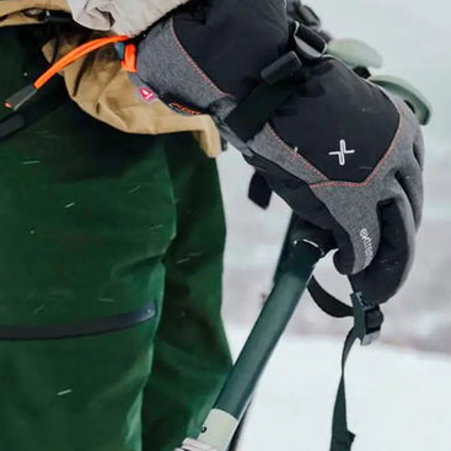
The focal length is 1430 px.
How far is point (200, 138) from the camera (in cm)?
135.2
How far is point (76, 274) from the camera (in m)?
1.20
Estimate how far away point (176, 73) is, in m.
1.05
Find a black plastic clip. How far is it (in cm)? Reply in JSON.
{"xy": [366, 318], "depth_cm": 116.7}
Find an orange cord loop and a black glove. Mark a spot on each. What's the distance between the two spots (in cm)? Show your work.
Orange cord loop: at (76, 55), depth ≈ 114.4 cm
Black glove: at (296, 119), depth ≈ 105.9 cm
Difference in the image plane ≈ 17.7 cm
Depth difference = 114.4 - 105.9 = 8.5 cm
Total distance = sqrt(difference in the image plane^2 + depth difference^2) = sqrt(17.7^2 + 8.5^2) = 19.6 cm
